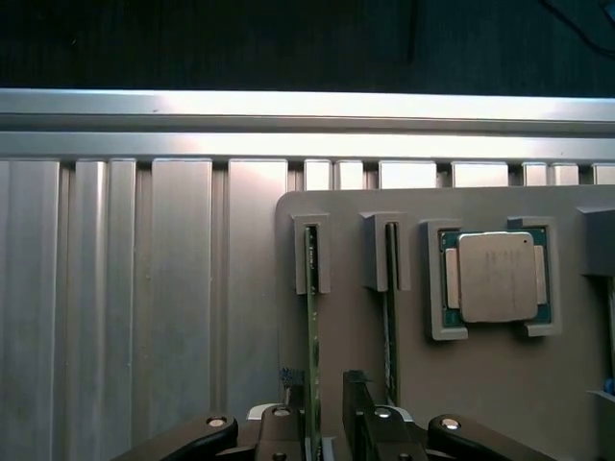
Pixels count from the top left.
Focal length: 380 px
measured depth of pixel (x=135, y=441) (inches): 7.5
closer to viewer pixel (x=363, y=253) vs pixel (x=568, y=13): pixel (x=363, y=253)
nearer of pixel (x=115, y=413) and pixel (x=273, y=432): pixel (x=273, y=432)
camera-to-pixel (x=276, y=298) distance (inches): 7.7
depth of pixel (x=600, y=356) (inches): 7.6
